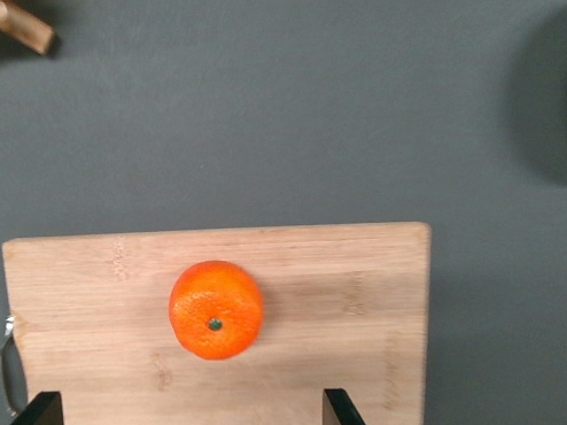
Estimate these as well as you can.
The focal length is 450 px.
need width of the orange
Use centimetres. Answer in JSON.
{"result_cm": 6.4}
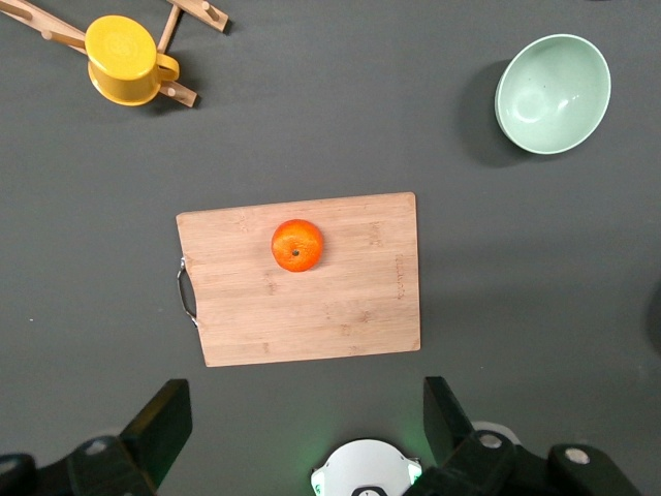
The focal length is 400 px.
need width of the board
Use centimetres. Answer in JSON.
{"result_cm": 32.5}
